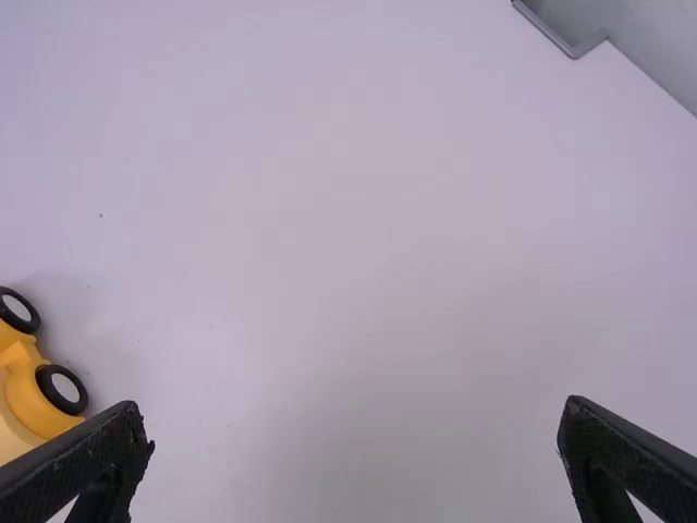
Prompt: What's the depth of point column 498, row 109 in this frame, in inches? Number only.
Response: 10.3

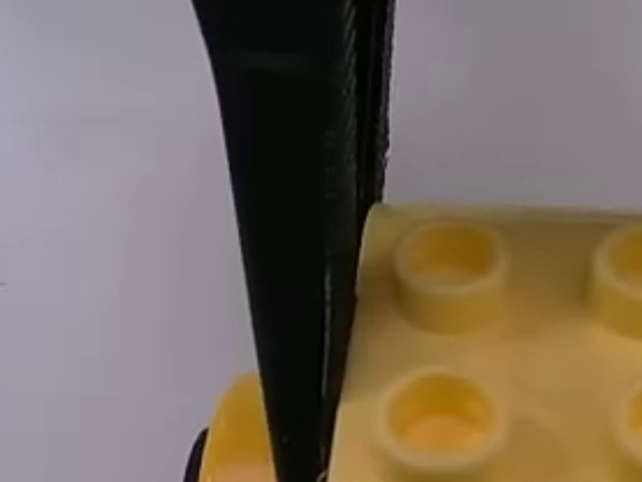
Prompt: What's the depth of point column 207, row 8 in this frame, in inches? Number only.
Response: 2.7

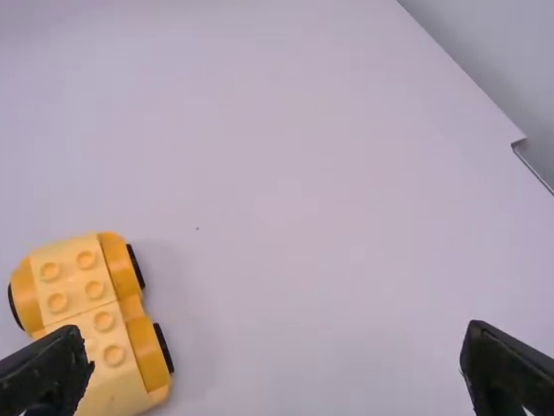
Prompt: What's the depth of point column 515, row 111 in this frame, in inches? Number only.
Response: 15.4

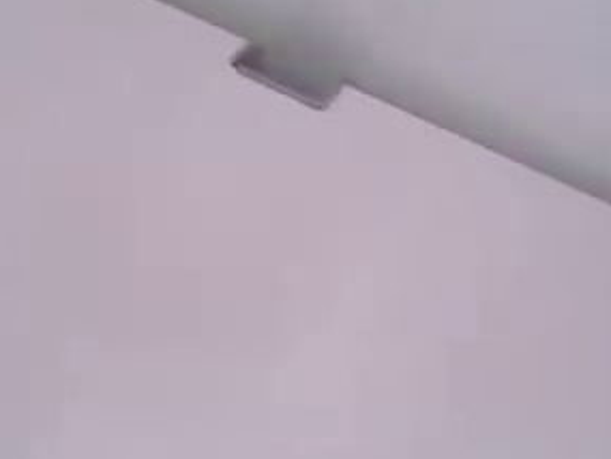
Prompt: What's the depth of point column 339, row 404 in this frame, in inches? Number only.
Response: 14.8

